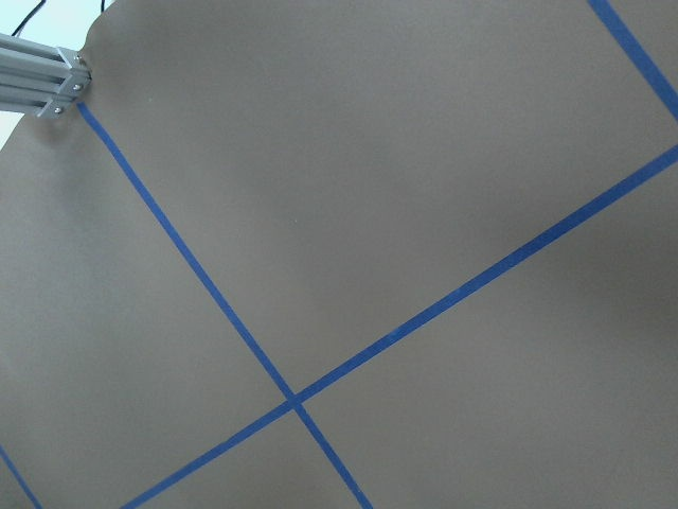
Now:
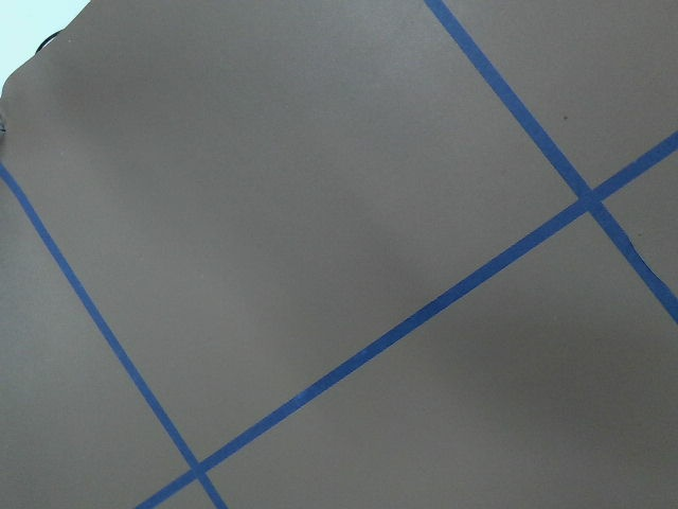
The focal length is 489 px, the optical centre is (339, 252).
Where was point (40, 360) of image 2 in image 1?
[137, 301]
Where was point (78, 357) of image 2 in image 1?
[175, 298]
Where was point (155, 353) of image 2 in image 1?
[249, 294]
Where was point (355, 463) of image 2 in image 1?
[448, 395]
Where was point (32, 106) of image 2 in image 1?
[116, 53]
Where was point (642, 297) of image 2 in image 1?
out of view
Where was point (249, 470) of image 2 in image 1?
[343, 401]
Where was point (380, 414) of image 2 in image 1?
[474, 349]
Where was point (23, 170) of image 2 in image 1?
[111, 118]
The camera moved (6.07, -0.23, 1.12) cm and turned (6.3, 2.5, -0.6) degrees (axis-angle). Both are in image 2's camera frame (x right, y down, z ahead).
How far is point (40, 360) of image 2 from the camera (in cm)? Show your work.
In image 1: (137, 301)
Lens distortion: small
Without the rotation = (137, 301) rotated by (-6.3, -2.5, 0.6) degrees = (107, 355)
Shift in x = 107 - 40 = 67 px
Pixels from centre = 107 - 339 = -232 px
Depth = (focal length * move right - pixels from centre * move ahead) / shift = (489 * 6.07 - (-232) * 1.12) / 67 = (2968.23 - (-259.84)) / 67 = 3228.07 / 67 = 48.2 cm
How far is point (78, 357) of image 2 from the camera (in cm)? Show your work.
In image 1: (175, 298)
Lens distortion: small
Without the rotation = (175, 298) rotated by (-6.3, -2.5, 0.6) degrees = (147, 352)
Shift in x = 147 - 78 = 69 px
Pixels from centre = 147 - 339 = -192 px
Depth = (focal length * move right - pixels from centre * move ahead) / shift = (489 * 6.07 - (-192) * 1.12) / 69 = (2968.23 - (-215.04)) / 69 = 3183.27 / 69 = 46.1 cm
